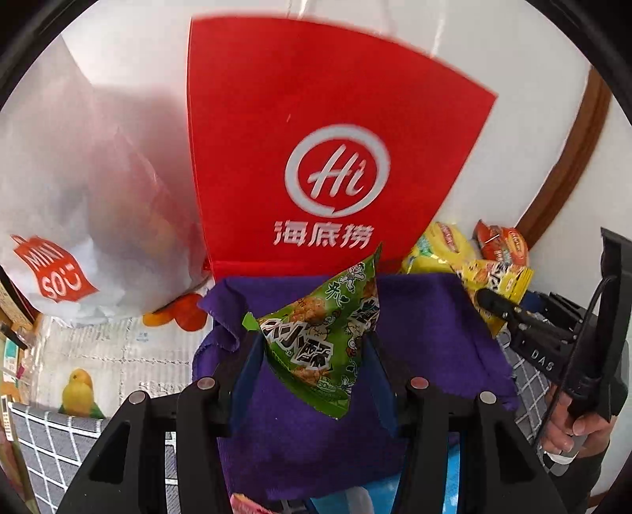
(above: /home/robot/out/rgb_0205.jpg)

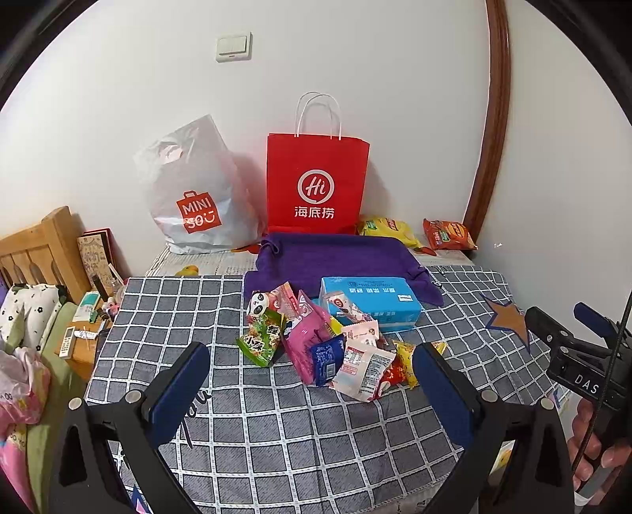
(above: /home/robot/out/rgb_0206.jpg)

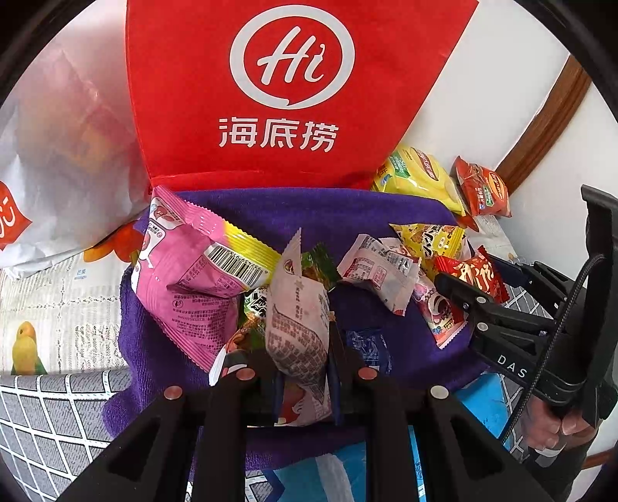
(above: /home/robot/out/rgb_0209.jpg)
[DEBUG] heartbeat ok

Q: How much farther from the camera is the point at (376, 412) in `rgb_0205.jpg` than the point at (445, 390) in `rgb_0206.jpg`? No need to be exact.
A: 13 cm
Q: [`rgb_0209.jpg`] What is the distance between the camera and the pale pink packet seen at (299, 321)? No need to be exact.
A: 9 cm
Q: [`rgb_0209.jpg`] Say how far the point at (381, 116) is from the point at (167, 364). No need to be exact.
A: 24 cm
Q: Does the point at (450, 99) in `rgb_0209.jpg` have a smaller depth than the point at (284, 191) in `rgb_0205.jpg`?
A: No
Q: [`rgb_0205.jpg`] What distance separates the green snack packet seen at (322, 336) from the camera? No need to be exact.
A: 11 cm
